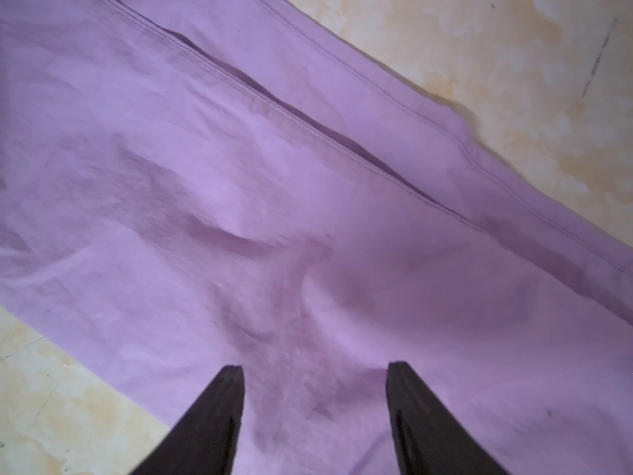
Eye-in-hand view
Quick one: fingertip distance to the puckered lilac cloth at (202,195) in meters? Number only.
0.116

